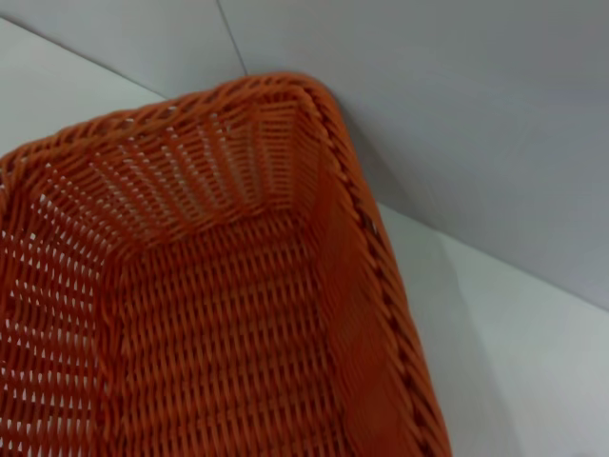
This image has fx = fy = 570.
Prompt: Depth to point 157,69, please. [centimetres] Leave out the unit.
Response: 45.0

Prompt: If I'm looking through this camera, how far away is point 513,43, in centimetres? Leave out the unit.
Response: 20.4

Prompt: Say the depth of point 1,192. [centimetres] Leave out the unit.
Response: 31.9

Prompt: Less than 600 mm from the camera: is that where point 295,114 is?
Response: yes

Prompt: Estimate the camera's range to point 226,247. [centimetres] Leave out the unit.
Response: 37.9

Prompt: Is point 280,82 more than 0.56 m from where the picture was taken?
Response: no

